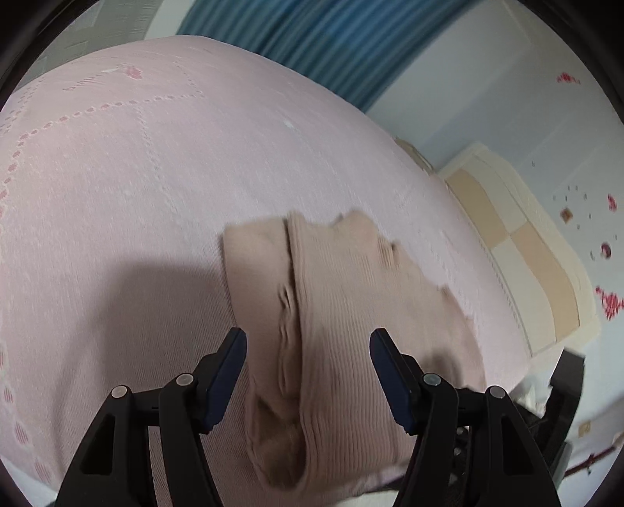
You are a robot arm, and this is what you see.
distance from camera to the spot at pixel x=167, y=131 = 23.5 centimeters
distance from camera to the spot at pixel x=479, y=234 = 137.5 centimeters
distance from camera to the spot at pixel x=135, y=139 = 19.8 centimeters
